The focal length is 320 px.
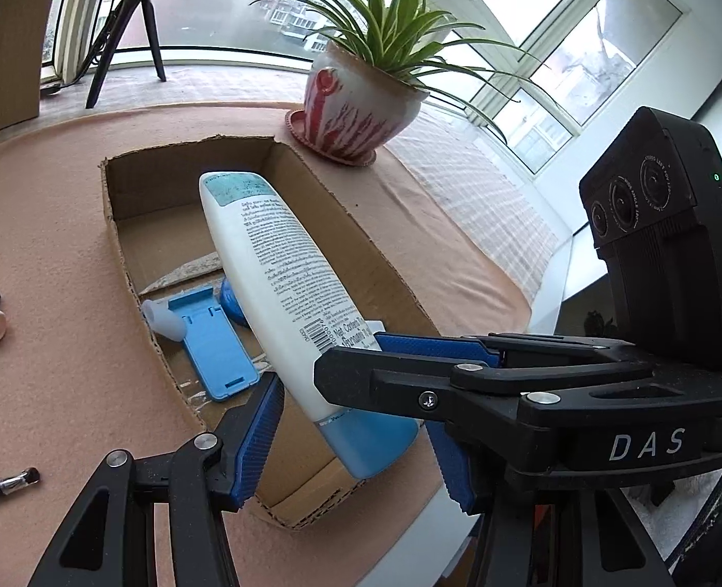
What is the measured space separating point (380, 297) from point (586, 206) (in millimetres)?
165

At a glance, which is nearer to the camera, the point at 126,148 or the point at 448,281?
the point at 126,148

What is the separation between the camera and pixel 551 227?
0.985 m

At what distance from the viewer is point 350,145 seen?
0.389 metres

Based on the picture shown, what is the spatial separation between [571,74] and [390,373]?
174.7 centimetres

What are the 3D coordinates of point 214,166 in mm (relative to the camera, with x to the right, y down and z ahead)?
(-125, -109, 238)

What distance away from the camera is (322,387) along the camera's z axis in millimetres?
92

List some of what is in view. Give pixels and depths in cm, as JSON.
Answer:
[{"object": "plant pot", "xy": [356, 103], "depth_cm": 32.5}]

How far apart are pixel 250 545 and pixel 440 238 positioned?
1.377ft

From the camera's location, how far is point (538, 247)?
2.385 ft

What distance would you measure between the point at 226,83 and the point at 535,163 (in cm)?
144.2

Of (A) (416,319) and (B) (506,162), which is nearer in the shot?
(A) (416,319)

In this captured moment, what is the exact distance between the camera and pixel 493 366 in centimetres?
12.0

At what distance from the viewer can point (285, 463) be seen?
176 mm

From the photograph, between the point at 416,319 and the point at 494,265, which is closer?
the point at 416,319

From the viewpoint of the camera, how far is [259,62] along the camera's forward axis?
0.504m

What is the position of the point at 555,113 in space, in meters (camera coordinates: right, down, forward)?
(0.942, -0.862, 1.139)

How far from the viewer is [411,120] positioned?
1.236 feet
